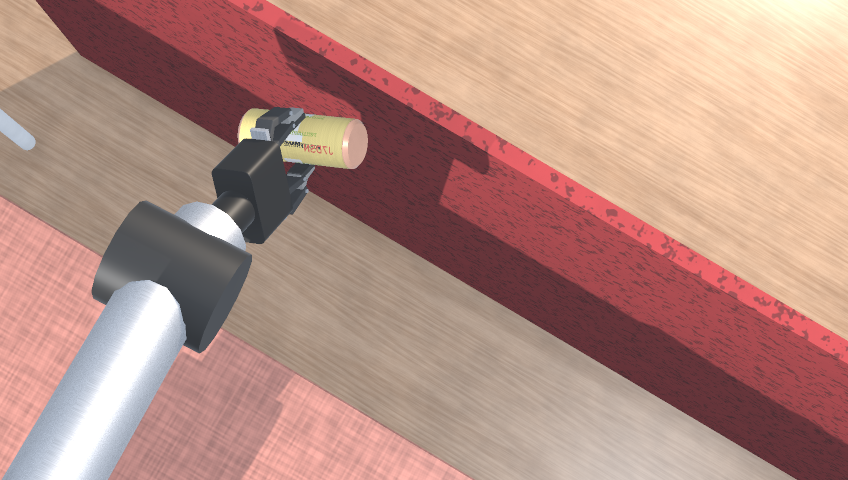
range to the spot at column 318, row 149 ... 174 cm
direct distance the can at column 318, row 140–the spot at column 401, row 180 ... 43 cm
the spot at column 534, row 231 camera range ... 196 cm
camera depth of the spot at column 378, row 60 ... 289 cm
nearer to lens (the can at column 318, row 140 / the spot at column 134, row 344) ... The spot at column 134, row 344
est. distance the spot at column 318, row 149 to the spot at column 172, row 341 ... 31 cm
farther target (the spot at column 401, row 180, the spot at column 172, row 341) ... The spot at column 401, row 180
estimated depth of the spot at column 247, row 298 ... 284 cm
